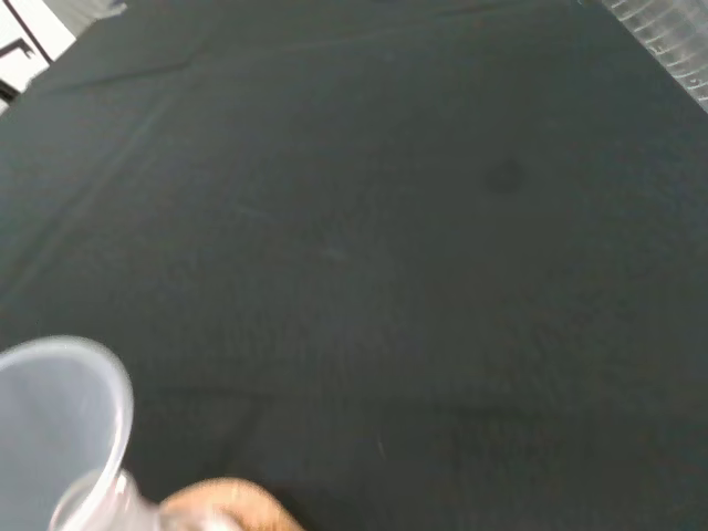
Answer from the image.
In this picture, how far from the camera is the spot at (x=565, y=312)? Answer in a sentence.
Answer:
In this image, the depth of the spot at (x=565, y=312) is roughly 0.306 meters.
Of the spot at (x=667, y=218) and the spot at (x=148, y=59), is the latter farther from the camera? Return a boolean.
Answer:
true
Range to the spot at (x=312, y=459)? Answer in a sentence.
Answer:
The z-distance from the camera to the spot at (x=312, y=459) is 0.297 meters.
